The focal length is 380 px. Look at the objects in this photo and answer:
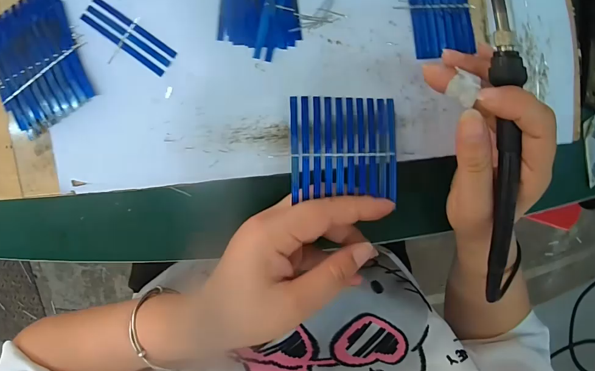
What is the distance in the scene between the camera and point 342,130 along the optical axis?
0.225 meters

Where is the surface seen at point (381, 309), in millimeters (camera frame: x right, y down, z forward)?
(71, 99, 288)

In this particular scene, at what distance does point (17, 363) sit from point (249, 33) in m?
0.305

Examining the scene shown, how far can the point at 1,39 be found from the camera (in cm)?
18.3

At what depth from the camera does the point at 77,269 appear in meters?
1.040

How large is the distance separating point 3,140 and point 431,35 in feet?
1.010

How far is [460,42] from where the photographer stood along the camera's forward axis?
22.5 centimetres

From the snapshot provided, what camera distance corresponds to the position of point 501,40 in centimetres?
16.7

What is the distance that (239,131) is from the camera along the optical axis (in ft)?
0.737

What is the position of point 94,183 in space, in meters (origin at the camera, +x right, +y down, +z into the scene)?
(-0.133, 0.000, 0.222)

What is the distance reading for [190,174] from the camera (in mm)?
228

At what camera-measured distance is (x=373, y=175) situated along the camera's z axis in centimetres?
23.0

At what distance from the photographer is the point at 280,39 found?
0.212 m

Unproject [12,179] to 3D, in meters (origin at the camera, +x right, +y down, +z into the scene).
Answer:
(-0.203, -0.001, 0.213)
